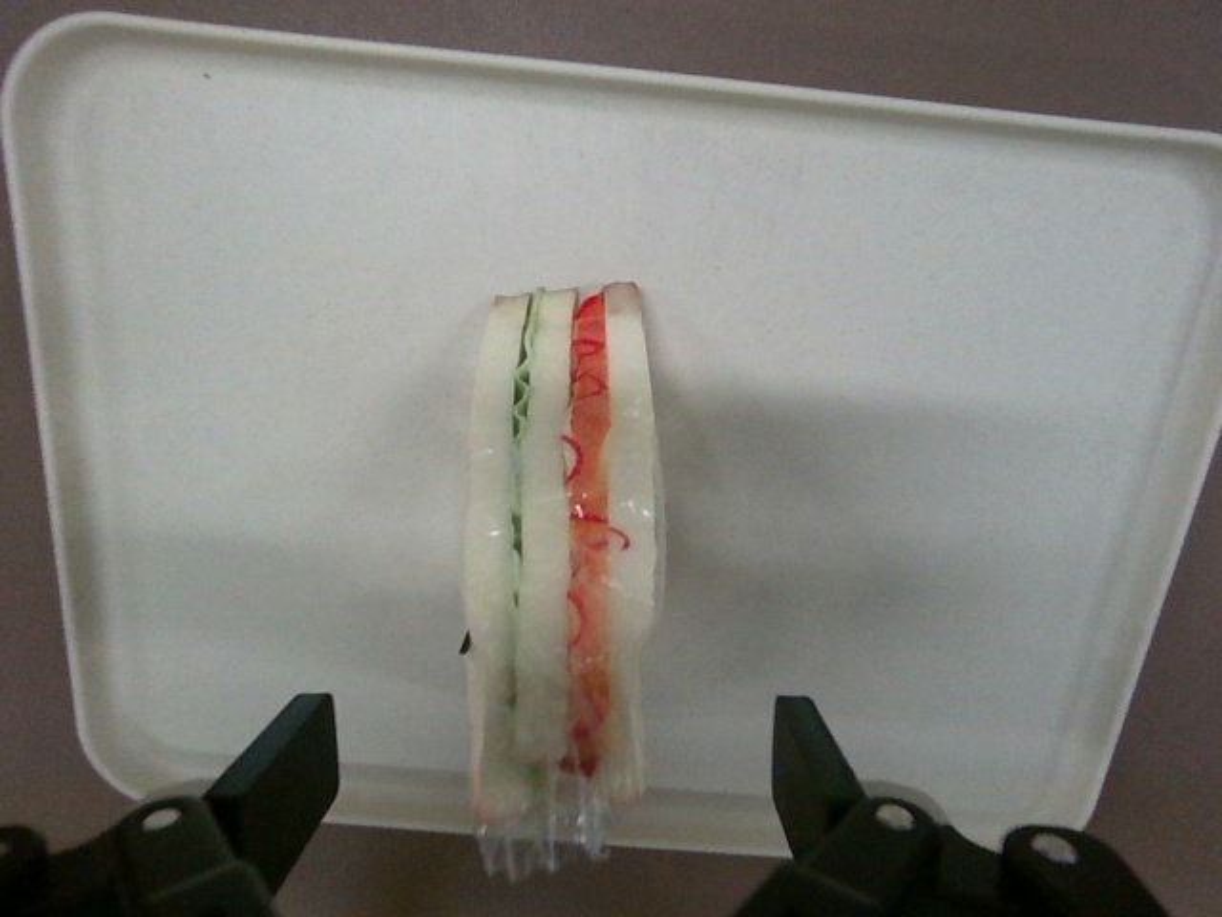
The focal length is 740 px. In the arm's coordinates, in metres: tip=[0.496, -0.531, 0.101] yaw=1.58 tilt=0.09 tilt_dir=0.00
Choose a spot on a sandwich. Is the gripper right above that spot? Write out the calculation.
Sandwich: at (568, 554)
Where the gripper would land: (563, 684)
Error right in the picture ≈ 0.001 m
Error up in the picture ≈ 0.028 m
Picture right, in the arm's axes = (cos(yaw), sin(yaw)) = (cos(1.58), sin(1.58)) = (-0.009, 1.000)
Picture up, in the arm's axes = (-sin(yaw), cos(yaw)) = (-1.000, -0.009)
Move = error right × picture right + error up × picture up = 0.001 × (-0.009, 1.000) + 0.028 × (-1.000, -0.009) = (-0.028, 0.001) m
New position = tip + move = (0.496, -0.531) + (-0.028, 0.001) = (0.468, -0.530) m
Length of the move = √((-0.028)² + 0.001²) = 0.028 m
Lined up (within 0.02 m)? 0.028 ≥ 0.02, so no
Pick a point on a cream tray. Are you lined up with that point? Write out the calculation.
Cream tray: at (915, 344)
Where the gripper would land: (563, 684)
Error right in the picture ≈ 0.111 m
Error up in the picture ≈ 0.069 m
Picture right, in the arm's axes = (cos(yaw), sin(yaw)) = (cos(1.58), sin(1.58)) = (-0.009, 1.000)
Picture up, in the arm's axes = (-sin(yaw), cos(yaw)) = (-1.000, -0.009)
Move = error right × picture right + error up × picture up = 0.111 × (-0.009, 1.000) + 0.069 × (-1.000, -0.009) = (-0.070, 0.110) m
New position = tip + move = (0.496, -0.531) + (-0.070, 0.110) = (0.426, -0.421) m
Length of the move = √((-0.070)² + 0.110²) = 0.130 m
Lined up (within 0.02 m)? 0.130 ≥ 0.02, so no
